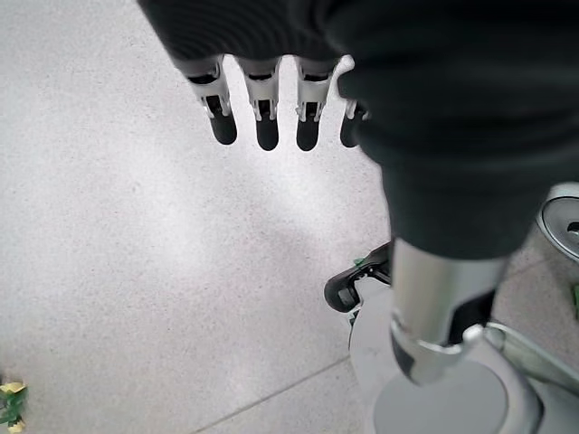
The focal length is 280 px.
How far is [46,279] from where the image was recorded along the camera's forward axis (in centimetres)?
48.6

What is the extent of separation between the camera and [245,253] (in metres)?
0.471

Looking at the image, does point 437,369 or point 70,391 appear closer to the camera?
point 437,369

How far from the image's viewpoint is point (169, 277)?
0.474 m

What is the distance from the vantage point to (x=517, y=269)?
0.436 metres

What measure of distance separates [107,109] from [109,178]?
0.440 ft

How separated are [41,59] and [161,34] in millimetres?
719

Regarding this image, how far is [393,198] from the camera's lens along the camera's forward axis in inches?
2.58

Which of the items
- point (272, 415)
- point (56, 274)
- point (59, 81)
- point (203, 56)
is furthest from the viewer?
point (59, 81)

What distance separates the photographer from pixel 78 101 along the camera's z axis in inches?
20.88

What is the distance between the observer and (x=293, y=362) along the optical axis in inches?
17.37

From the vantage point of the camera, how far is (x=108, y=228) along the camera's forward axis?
19.44 inches

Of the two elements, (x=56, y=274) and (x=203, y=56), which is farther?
(x=56, y=274)

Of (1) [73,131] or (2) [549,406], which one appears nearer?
(2) [549,406]

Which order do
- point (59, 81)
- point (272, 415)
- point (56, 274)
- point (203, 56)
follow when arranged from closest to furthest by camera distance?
point (203, 56)
point (272, 415)
point (56, 274)
point (59, 81)

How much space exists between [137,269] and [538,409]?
1.702ft

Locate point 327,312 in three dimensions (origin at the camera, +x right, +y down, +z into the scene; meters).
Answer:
(0.050, 0.124, 0.448)

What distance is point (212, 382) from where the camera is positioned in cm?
44.6

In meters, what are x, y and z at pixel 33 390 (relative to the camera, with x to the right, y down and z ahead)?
(-0.433, 0.258, 0.462)

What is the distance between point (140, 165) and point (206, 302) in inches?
10.82

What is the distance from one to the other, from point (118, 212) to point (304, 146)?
1.448 ft

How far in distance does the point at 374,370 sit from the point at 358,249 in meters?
0.307

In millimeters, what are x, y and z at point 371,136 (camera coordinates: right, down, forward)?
(16, -21, 61)
